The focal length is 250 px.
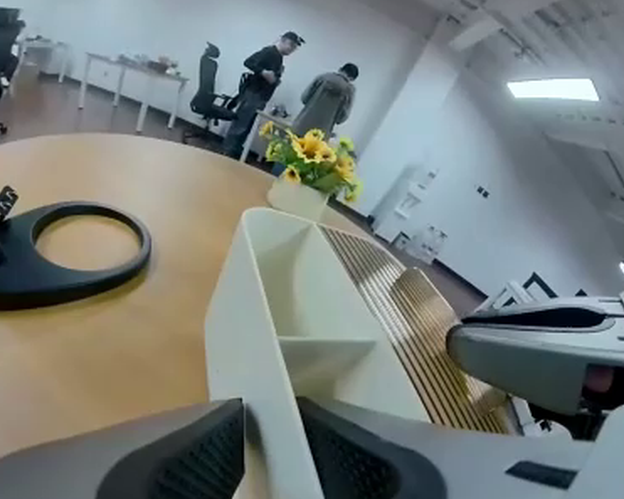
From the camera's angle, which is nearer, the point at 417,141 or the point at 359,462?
the point at 359,462

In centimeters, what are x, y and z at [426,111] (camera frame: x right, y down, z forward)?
(160.6, -188.3, 320.9)

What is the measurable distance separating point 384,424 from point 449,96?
419.0cm

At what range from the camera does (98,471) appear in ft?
0.112

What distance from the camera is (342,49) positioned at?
2.978 metres

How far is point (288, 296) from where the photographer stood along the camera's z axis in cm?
19.9

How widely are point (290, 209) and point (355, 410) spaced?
434mm

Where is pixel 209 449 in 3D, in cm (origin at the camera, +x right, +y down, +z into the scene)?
(-3.3, 6.8, 6.7)

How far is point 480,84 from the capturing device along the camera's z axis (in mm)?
2976

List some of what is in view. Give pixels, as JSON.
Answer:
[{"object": "slatted lid", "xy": [407, 326]}]

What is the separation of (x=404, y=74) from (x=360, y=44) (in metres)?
0.711

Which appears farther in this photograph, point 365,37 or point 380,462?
point 365,37

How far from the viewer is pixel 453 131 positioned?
330.5 centimetres

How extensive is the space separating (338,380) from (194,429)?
0.110 m

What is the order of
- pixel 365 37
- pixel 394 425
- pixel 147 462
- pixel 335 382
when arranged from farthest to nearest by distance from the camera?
pixel 365 37 → pixel 335 382 → pixel 394 425 → pixel 147 462

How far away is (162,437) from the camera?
56 millimetres

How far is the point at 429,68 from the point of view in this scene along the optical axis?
2951mm

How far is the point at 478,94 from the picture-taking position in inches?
119.76
